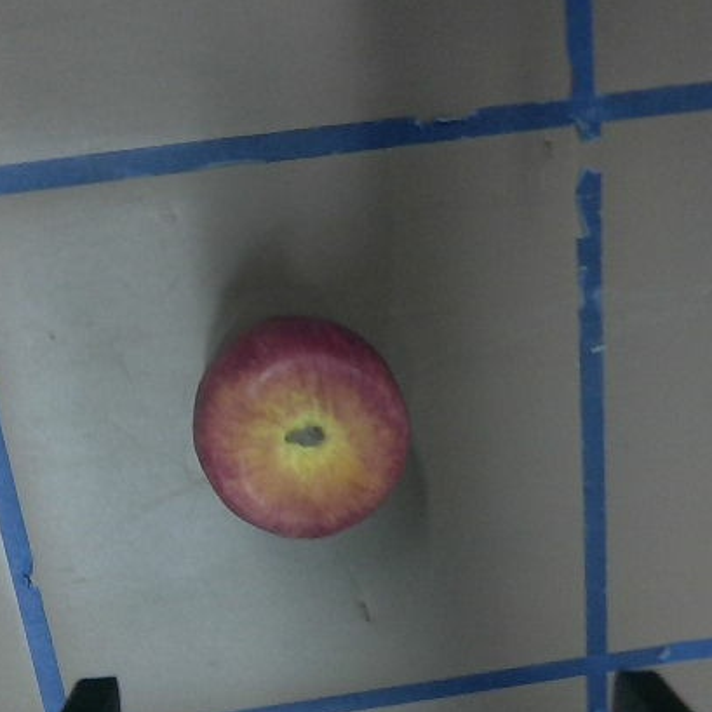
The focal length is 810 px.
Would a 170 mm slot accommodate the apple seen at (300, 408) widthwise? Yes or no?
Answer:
yes
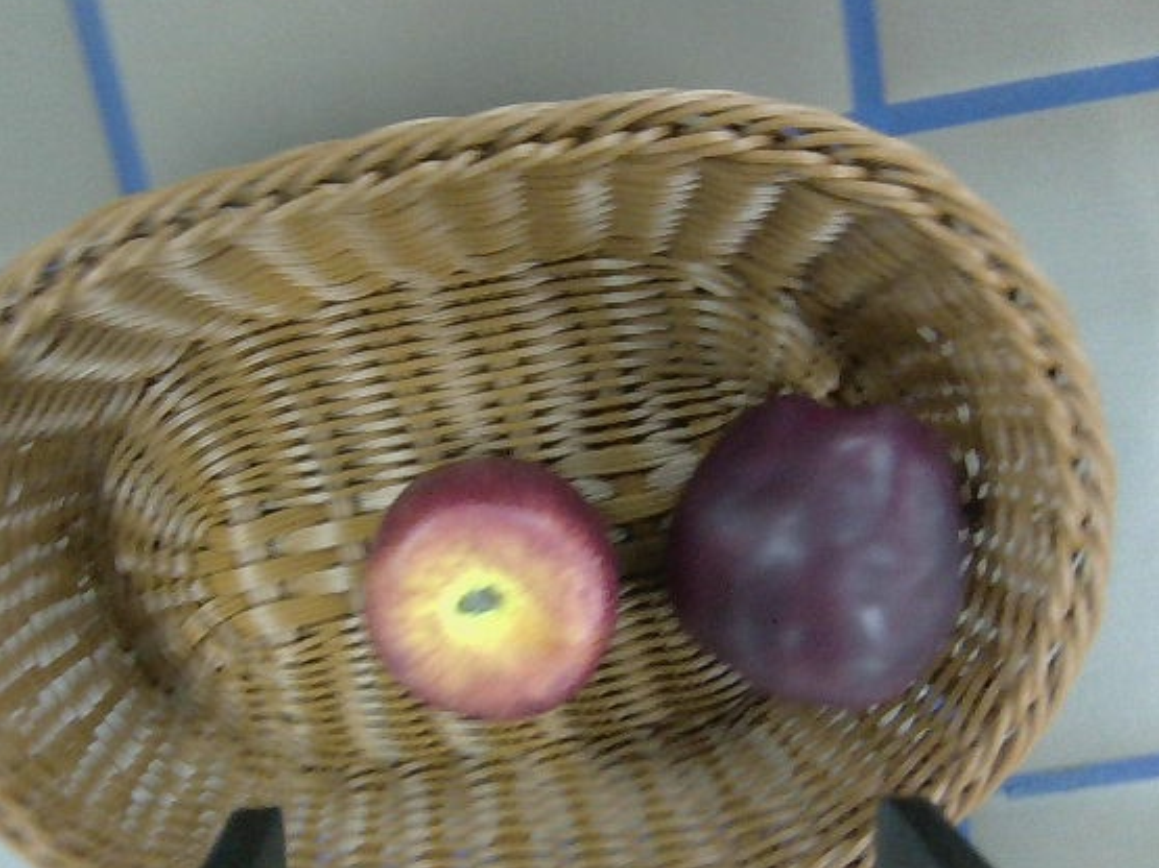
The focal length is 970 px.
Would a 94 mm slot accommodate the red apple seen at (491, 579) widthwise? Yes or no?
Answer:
yes
